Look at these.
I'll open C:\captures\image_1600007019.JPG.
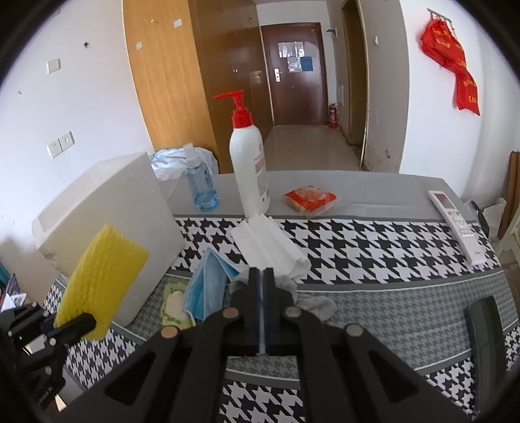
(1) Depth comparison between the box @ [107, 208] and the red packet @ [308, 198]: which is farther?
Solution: the red packet
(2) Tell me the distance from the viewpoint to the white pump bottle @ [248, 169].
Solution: 10.5 inches
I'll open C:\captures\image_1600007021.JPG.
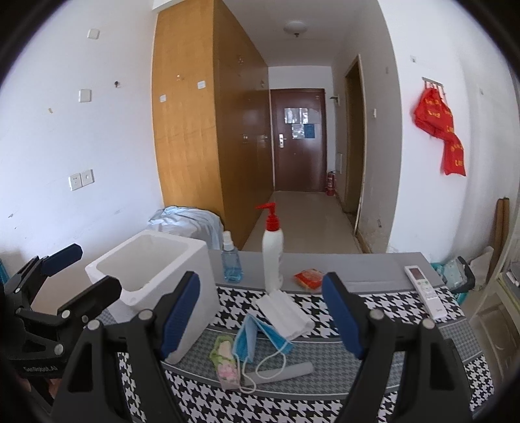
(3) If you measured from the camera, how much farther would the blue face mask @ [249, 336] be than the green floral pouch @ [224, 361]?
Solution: 2.1 inches
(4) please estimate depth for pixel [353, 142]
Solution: 90.3 inches
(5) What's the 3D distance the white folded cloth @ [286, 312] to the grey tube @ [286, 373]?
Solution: 5.0 inches
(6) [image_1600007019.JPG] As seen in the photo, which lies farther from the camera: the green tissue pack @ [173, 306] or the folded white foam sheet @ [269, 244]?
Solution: the folded white foam sheet
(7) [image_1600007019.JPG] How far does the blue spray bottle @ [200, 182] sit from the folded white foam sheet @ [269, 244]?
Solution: 6.7 inches
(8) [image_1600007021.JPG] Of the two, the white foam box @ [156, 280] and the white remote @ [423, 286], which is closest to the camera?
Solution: the white foam box
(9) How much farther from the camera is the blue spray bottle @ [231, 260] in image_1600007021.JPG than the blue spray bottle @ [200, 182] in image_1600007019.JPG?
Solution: 4.6 inches
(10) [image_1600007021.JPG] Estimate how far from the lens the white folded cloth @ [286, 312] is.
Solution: 13.7 inches
